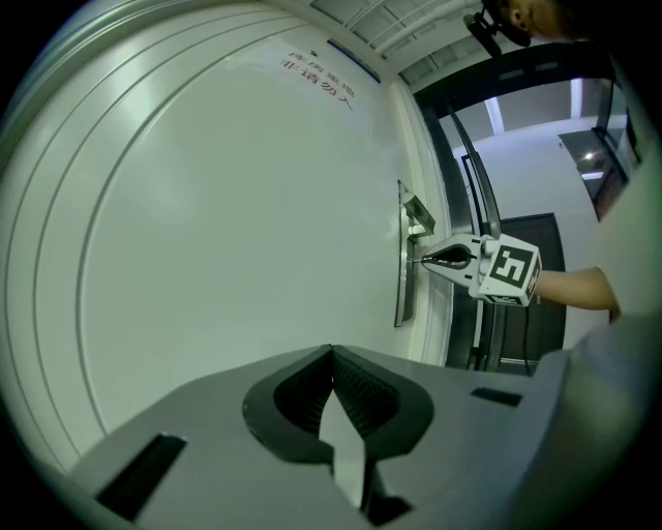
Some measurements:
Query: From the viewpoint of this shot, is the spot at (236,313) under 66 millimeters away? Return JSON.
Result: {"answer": false}
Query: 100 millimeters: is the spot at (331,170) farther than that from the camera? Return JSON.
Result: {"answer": true}
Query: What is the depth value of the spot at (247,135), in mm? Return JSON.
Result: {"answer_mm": 144}
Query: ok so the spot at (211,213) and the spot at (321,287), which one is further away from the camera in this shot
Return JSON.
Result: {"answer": "spot at (321,287)"}
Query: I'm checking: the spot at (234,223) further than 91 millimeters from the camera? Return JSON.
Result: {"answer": true}
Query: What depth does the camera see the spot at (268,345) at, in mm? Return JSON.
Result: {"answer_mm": 148}
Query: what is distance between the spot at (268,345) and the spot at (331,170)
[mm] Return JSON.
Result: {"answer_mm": 250}
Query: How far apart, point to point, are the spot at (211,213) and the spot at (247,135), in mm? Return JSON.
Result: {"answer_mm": 113}
